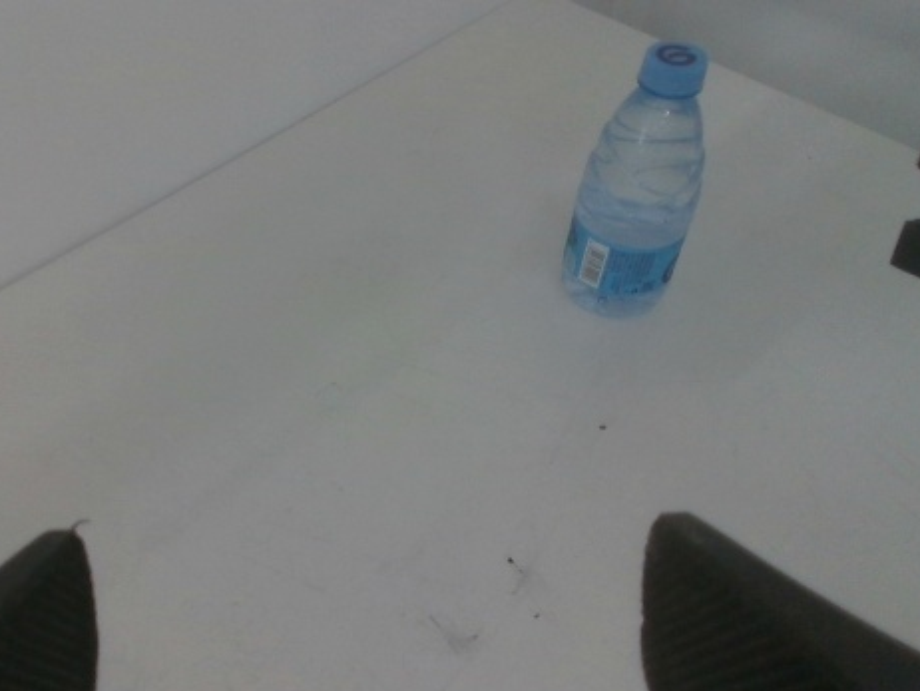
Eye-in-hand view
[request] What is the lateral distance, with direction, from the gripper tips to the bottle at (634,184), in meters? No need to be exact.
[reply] 0.16 m right
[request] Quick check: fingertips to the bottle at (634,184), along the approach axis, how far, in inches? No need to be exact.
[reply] approximately 15 in
